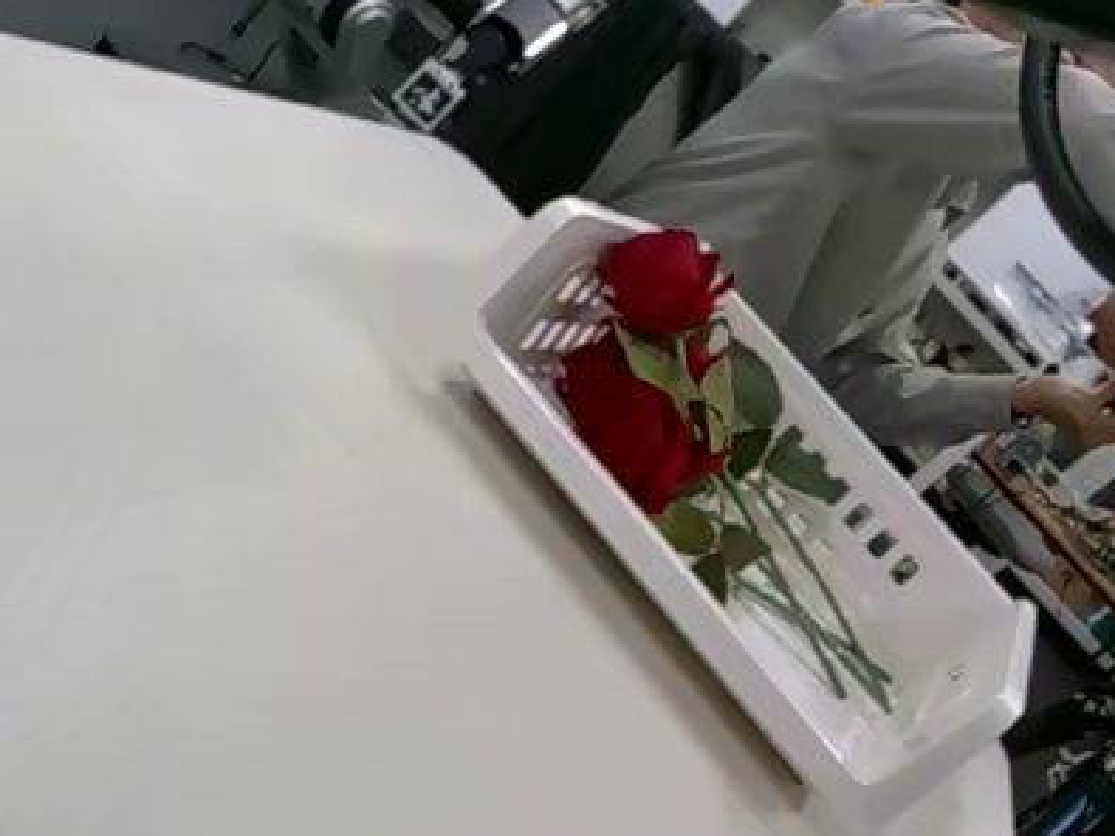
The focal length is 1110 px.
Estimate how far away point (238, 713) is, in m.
0.345
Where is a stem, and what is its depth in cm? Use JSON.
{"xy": [726, 484], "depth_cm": 69.0}
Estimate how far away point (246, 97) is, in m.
0.708
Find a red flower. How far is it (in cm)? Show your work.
Position in the image: (656, 283)
Endpoints: (613, 304), (718, 260)
Apparent size = √((718 − 613)² + (304 − 260)²) = 114 px
Actual size ≈ 6.9 cm
Distance from the camera = focal length × actual size / apparent size = 1110 × 6.9 / 114 = 67.2 cm
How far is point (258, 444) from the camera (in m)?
0.452
